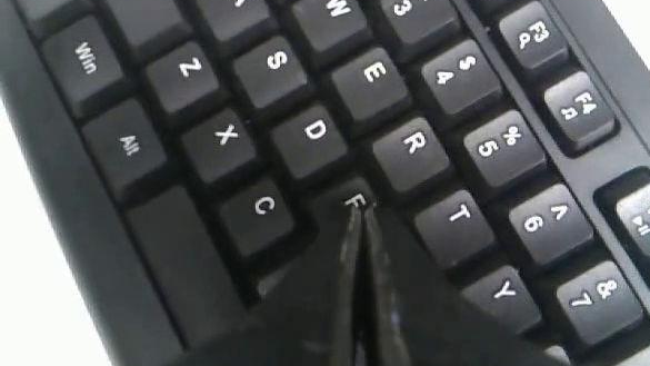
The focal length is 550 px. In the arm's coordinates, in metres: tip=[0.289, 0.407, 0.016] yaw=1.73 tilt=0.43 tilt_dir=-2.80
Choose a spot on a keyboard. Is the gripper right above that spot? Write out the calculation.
Keyboard: pixel (242, 57)
Going straight down, the gripper lands at: (363, 270)
Error right in the image ≈ -0.030 m
Error up in the image ≈ 0.048 m
Image right, in the arm's axes = (cos(yaw), sin(yaw)) = (cos(1.73), sin(1.73)) = (-0.159, 0.987)
Image up, in the arm's axes = (-sin(yaw), cos(yaw)) = (-0.987, -0.159)
Move = error right × image right + error up × image up = -0.030 × (-0.159, 0.987) + 0.048 × (-0.987, -0.159) = (-0.043, -0.037) m
Goal = tip + move = (0.289, 0.407) + (-0.043, -0.037) = (0.246, 0.370) m
Length of the move = √((-0.043)² + (-0.037)²) = 0.057 m
Lined up (within 0.02 m)? 0.057 ≥ 0.02, so no
